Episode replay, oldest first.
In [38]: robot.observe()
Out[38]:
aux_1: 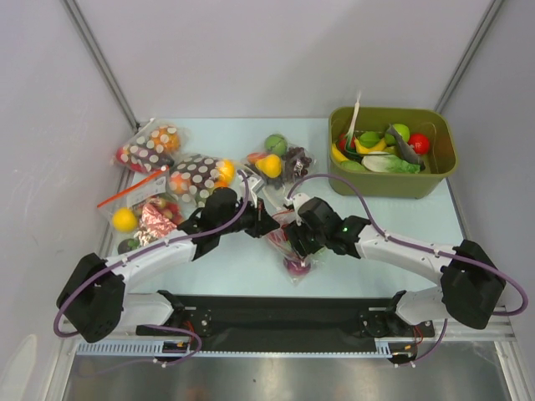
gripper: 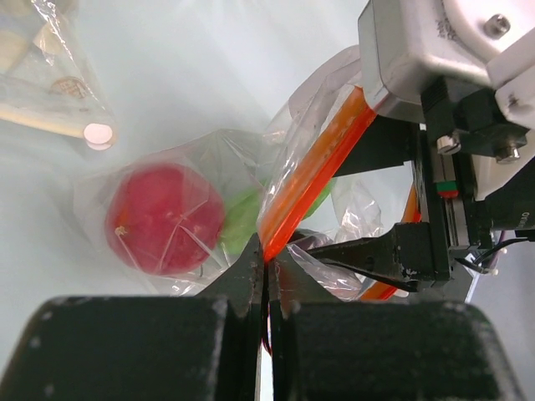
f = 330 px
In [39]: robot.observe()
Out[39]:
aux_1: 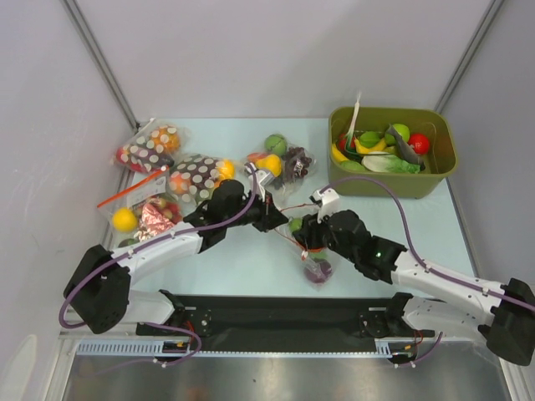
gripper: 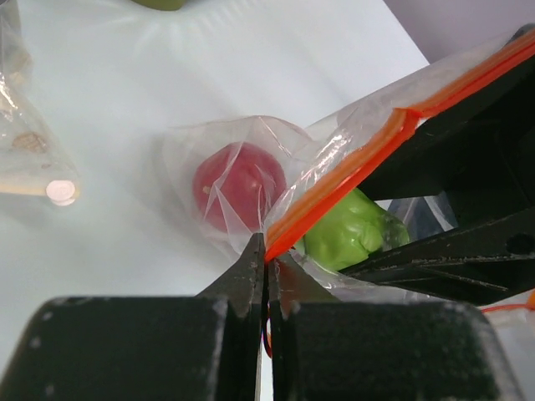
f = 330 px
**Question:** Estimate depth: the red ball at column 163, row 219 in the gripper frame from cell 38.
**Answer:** I'd estimate 0.242 m.

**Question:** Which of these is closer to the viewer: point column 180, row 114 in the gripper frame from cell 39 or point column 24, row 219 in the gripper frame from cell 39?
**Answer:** Pretty sure it's point column 24, row 219 in the gripper frame from cell 39.

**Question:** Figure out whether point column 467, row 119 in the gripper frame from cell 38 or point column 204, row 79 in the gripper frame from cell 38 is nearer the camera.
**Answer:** Point column 467, row 119 in the gripper frame from cell 38 is in front.

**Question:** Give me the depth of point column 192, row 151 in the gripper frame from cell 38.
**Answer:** I'd say 0.287 m.

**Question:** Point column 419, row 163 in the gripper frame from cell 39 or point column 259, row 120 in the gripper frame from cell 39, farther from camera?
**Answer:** point column 259, row 120 in the gripper frame from cell 39

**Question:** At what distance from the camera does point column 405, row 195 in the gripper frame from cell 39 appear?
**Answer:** Close to 0.191 m.

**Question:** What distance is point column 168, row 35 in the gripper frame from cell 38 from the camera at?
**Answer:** Somewhere near 0.298 m.

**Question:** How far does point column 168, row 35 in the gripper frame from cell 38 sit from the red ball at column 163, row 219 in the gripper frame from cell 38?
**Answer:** I'd say 0.173 m.

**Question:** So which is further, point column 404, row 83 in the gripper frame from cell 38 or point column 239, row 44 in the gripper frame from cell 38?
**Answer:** I'd go with point column 239, row 44 in the gripper frame from cell 38.

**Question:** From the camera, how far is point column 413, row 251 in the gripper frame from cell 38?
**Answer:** It's 0.130 m away.

